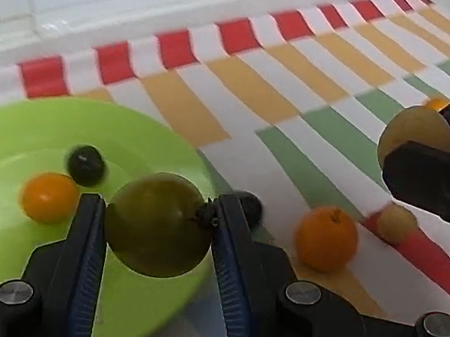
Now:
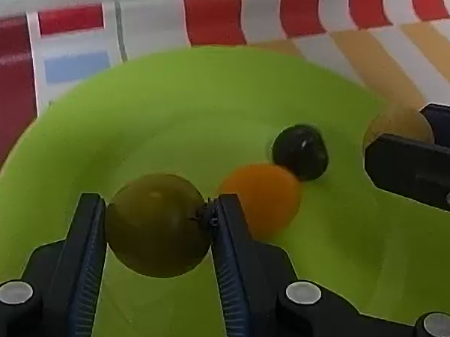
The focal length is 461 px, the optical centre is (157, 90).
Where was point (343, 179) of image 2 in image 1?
[123, 182]
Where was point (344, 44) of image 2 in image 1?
[150, 86]
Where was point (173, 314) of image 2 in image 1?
out of view
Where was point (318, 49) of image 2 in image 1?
[127, 91]
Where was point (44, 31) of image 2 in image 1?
out of view
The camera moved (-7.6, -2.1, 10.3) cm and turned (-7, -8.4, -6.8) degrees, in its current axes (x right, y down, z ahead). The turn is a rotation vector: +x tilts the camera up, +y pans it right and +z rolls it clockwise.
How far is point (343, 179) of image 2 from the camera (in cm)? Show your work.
Match in image 1: (123, 182)
Lens distortion: too large to triangulate
Depth ≈ 21.5 cm
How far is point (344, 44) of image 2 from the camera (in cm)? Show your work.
Match in image 1: (150, 86)
Lens distortion: too large to triangulate
Depth ≈ 30.9 cm
